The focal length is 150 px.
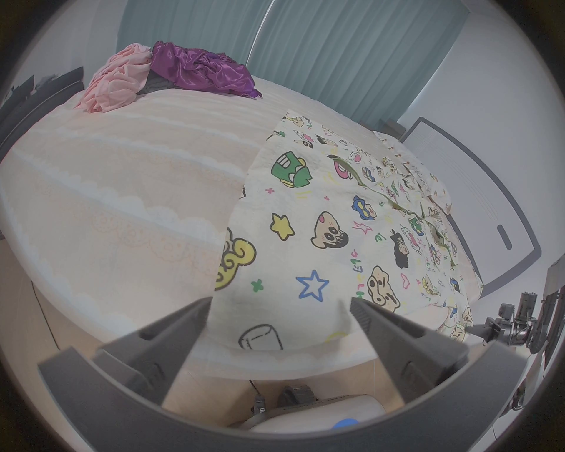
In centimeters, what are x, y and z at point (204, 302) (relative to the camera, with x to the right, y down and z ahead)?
(-4.2, 4.1, 7.2)

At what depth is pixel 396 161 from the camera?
699mm

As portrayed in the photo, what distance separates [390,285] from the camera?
0.133m

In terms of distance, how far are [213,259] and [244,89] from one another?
0.467 meters

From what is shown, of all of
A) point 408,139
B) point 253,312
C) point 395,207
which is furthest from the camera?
point 408,139

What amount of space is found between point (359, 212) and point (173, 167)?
0.707ft

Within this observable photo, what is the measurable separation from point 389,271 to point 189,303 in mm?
187

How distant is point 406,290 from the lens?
0.139 meters

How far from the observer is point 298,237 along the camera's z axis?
12.3 centimetres

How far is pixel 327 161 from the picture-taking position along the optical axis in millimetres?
181

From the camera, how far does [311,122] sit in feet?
1.104

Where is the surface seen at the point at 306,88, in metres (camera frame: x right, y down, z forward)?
(0.234, -1.300, 1.117)

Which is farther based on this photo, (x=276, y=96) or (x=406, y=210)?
(x=276, y=96)

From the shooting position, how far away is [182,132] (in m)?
0.156

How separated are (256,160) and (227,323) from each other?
0.158 metres

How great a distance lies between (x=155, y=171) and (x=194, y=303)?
0.119 meters

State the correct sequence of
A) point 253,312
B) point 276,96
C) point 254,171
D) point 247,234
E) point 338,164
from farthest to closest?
point 276,96 > point 338,164 > point 254,171 > point 247,234 > point 253,312

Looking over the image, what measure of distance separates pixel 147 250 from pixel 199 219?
41mm

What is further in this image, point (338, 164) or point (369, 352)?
point (338, 164)

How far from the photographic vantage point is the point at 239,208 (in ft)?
0.391

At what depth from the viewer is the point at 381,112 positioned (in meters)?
1.261

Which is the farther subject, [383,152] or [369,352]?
[383,152]

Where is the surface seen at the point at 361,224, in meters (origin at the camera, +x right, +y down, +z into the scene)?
(0.095, -0.002, 0.169)
